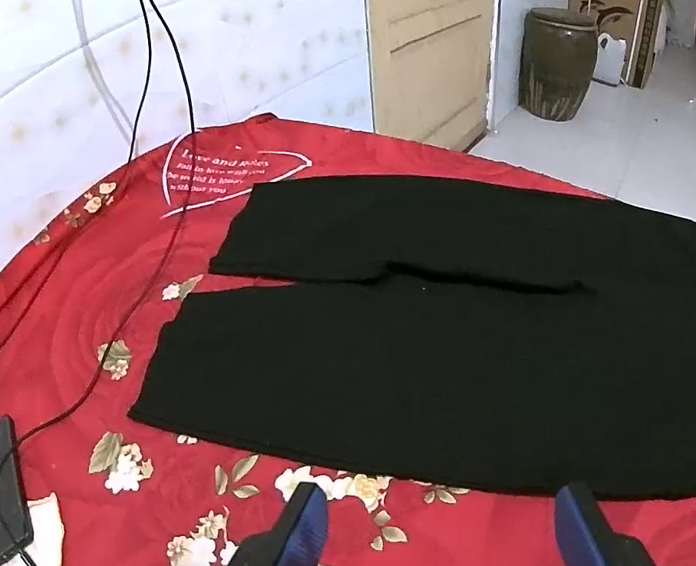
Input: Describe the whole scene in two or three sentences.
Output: A pair of black pants lies flat on a red floral cloth, with two dark gripper fingers showing at the bottom edge. Black cables hang down on the left near a dark device. In the background are a pale wall, a tan wooden door or panel, and a large dark jar on a light floor.
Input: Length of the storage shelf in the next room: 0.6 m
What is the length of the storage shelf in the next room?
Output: 0.6 m
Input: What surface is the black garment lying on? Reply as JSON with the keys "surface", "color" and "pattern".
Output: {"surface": "cloth", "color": "red", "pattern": "floral"}
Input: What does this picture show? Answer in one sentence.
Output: It shows black pants spread out on a red flowered cloth in a room, seen from just behind a gripper's two fingers.
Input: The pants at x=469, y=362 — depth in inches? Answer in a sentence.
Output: The depth of the pants at x=469, y=362 is 14.4 in.
